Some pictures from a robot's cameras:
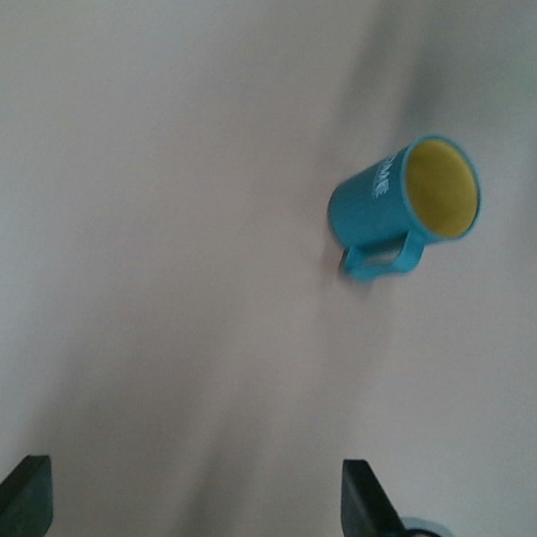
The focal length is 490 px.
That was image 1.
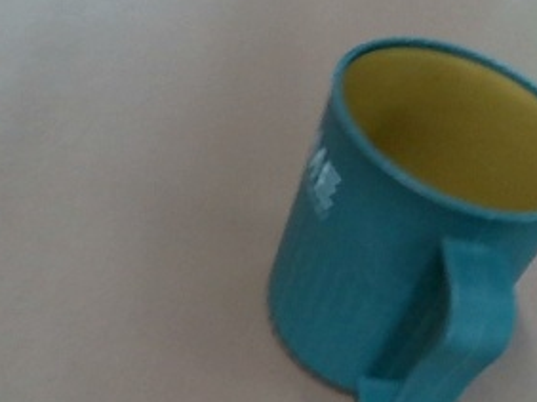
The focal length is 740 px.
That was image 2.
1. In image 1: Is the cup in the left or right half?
Right.
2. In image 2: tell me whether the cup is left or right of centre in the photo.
Right.
